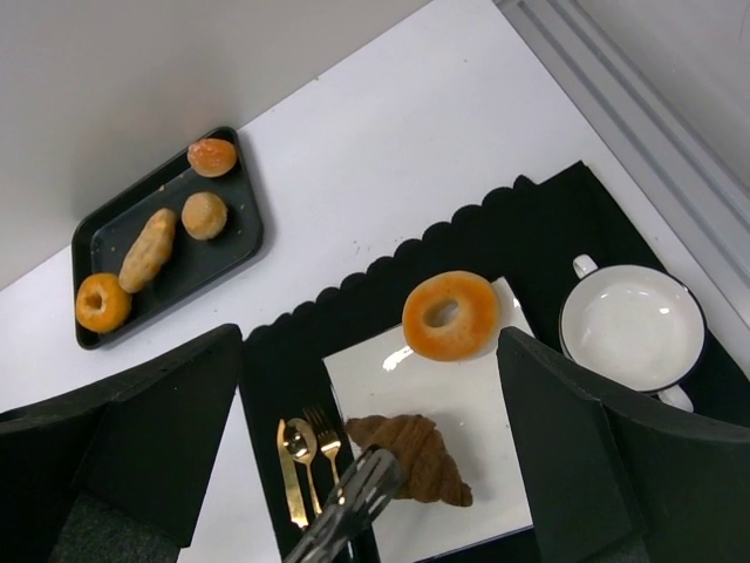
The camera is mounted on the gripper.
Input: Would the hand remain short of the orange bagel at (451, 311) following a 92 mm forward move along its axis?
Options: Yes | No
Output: Yes
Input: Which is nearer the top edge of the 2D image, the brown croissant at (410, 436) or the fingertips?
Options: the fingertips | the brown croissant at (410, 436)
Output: the fingertips
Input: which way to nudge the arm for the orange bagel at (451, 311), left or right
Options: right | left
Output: right
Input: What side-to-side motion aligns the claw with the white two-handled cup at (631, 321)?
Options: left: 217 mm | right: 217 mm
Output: right: 217 mm
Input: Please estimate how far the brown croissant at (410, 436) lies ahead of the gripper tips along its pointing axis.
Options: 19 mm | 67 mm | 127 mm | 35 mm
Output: 67 mm
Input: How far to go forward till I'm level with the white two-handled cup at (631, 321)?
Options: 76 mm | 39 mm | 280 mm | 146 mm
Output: 146 mm
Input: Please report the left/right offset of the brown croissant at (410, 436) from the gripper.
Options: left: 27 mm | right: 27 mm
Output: right: 27 mm
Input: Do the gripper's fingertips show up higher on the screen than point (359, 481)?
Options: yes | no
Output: yes
